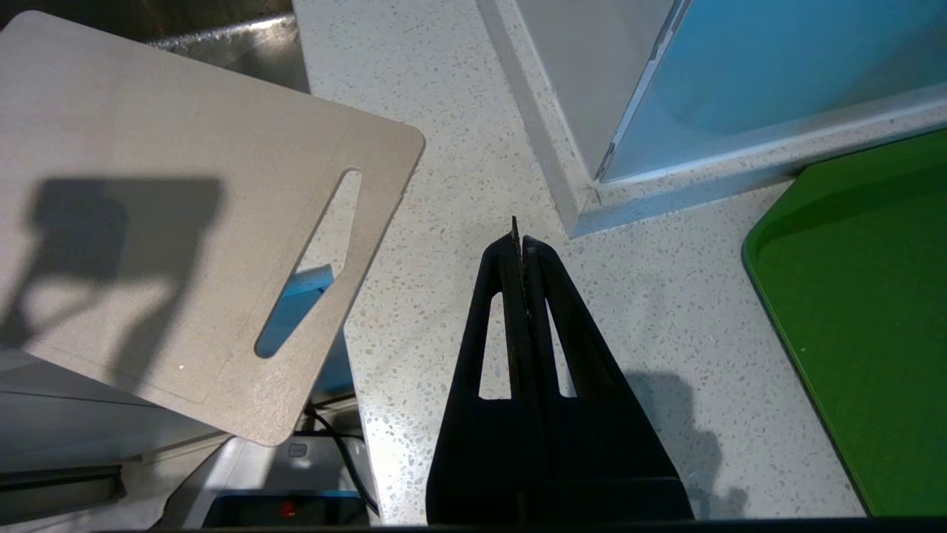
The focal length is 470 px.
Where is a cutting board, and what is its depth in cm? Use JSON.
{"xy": [175, 161], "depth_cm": 35.2}
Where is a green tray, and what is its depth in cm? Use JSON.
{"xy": [846, 243], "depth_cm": 37.6}
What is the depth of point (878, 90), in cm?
34.3
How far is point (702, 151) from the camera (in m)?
0.344
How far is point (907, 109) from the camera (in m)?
0.382
